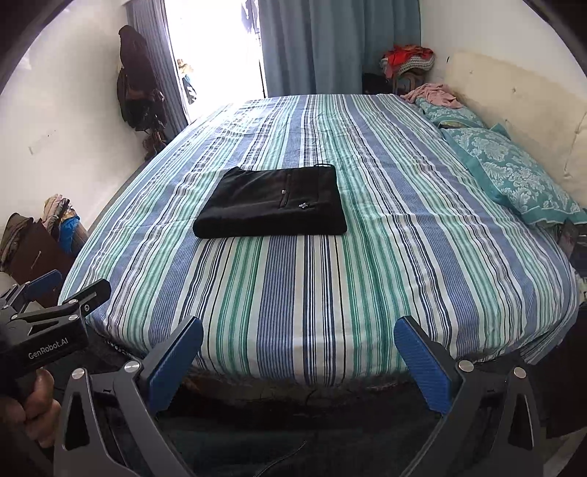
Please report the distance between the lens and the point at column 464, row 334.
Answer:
28.6 centimetres
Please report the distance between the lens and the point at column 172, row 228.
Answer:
51.6 centimetres
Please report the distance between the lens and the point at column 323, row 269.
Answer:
39.1 centimetres
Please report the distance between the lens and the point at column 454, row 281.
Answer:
34.7 centimetres
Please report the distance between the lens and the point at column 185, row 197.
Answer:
60.9 centimetres
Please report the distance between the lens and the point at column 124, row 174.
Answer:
186.2 centimetres
